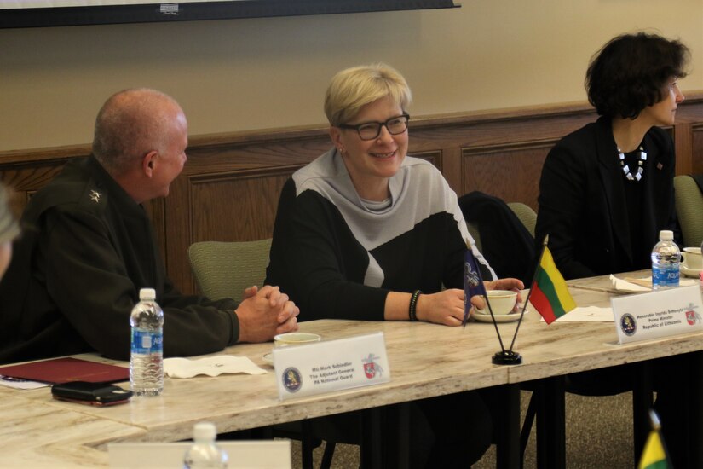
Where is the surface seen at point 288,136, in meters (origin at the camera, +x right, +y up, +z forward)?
(-0.29, 0.45, 8.49)

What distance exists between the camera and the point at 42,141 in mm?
7834

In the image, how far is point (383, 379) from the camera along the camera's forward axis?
388 centimetres

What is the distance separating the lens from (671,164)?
22.3ft

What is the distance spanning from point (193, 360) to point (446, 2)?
5002mm

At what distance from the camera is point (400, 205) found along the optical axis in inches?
223

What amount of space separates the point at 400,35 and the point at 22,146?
227 cm

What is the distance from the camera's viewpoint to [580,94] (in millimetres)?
10274

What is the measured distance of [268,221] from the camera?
338 inches

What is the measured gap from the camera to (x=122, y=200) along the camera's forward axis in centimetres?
464

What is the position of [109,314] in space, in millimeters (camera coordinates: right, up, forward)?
(-552, -182, 4268)

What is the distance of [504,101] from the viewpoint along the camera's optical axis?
32.4 feet

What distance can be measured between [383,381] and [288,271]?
162cm

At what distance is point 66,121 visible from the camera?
25.9 feet

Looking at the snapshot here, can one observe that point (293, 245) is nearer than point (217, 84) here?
Yes

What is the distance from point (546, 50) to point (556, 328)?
5.52 meters

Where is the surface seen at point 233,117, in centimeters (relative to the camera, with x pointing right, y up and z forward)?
(-54, 54, 857)

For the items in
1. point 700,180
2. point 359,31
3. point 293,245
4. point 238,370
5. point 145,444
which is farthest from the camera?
point 359,31

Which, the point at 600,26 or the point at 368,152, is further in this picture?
the point at 600,26

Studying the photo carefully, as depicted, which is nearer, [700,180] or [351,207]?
[351,207]

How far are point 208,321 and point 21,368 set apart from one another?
0.48m

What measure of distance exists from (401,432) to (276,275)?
5.08 feet

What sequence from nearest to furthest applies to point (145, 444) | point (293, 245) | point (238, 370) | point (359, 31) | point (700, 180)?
point (145, 444) → point (238, 370) → point (293, 245) → point (700, 180) → point (359, 31)
